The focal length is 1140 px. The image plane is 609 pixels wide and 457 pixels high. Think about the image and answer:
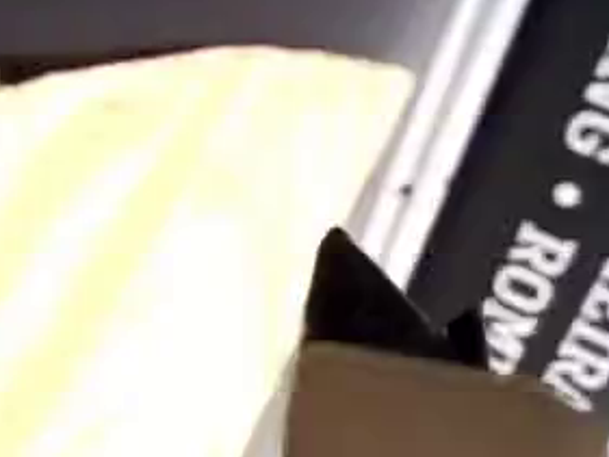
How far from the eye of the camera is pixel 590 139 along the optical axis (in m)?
0.566

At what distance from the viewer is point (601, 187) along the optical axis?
0.573 meters

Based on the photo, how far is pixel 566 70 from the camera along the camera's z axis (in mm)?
555

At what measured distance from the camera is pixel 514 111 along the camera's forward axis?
0.572m

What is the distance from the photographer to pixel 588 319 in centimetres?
60.2

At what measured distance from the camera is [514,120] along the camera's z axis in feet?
1.881
